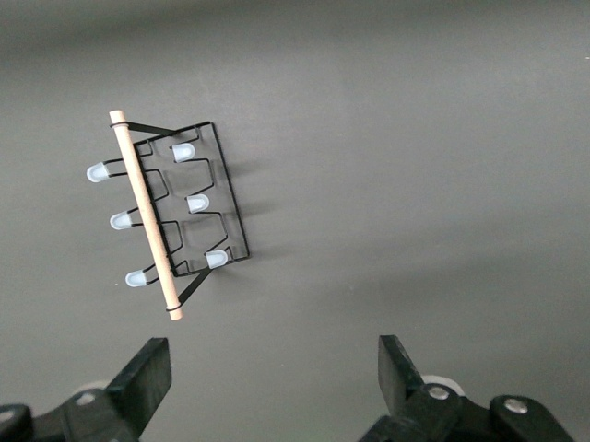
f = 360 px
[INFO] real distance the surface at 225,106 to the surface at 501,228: 49 centimeters
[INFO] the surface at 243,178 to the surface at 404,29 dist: 33 centimeters
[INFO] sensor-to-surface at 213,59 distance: 55 centimeters
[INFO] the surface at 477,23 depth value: 53 centimeters
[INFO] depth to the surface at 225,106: 56 centimeters
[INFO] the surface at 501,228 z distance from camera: 58 centimeters
